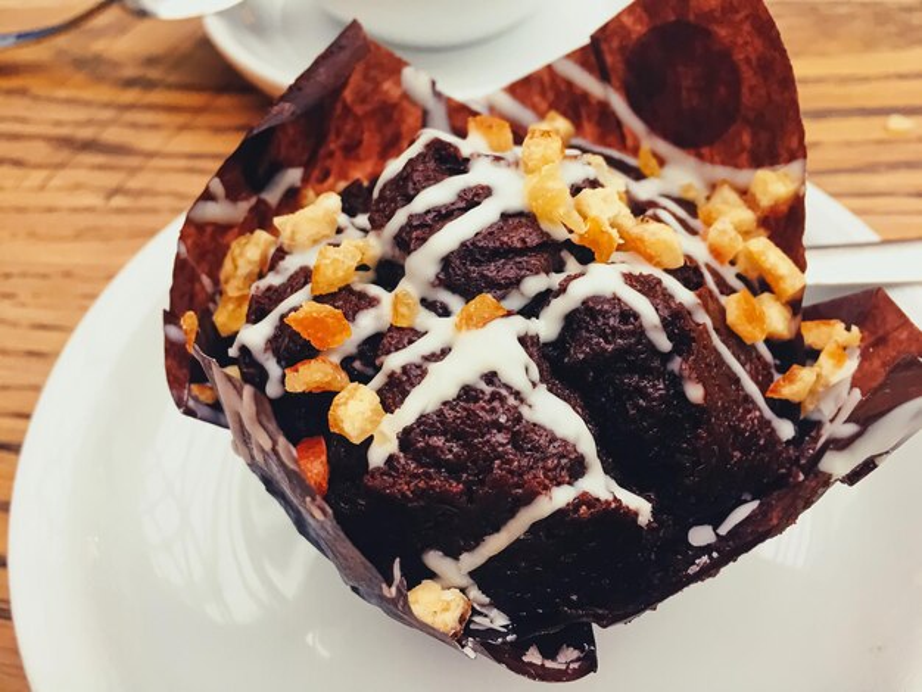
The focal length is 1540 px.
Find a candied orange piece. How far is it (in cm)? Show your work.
Location: (553, 199)
Opposite edges: (535, 174), (575, 231)
Size in the image = sqrt((575 - 535)^2 + (231 - 174)^2) = 70 px
Physical size ≈ 1.0 cm
Distance from the camera = focal length * physical size / size in the image = 1540 * 1.0 / 70 = 22.0 cm
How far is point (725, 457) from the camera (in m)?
0.222
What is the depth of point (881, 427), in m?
0.224
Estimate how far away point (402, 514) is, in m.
0.213
